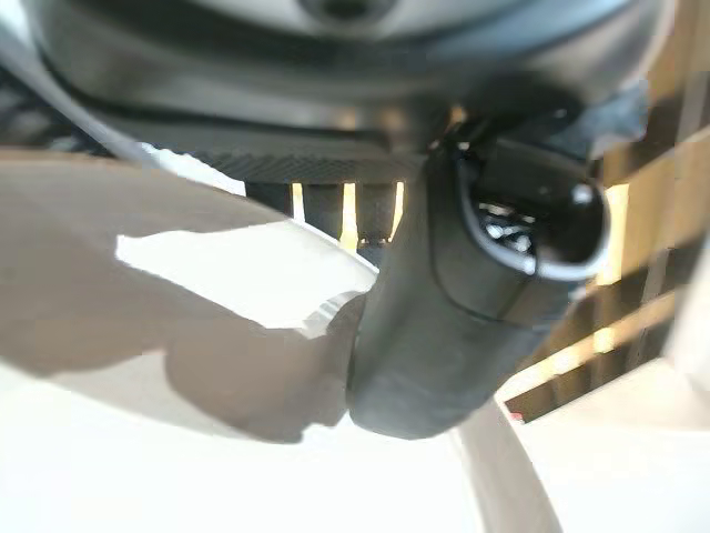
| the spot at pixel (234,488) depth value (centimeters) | 7.9 |
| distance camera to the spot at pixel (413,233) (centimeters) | 5.7 |
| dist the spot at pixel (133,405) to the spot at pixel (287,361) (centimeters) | 3.9 |
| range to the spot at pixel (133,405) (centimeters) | 8.2 |
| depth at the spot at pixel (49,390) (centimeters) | 7.7 |
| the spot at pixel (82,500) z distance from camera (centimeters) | 6.7 |
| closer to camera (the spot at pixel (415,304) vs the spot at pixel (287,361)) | spot at pixel (415,304) |
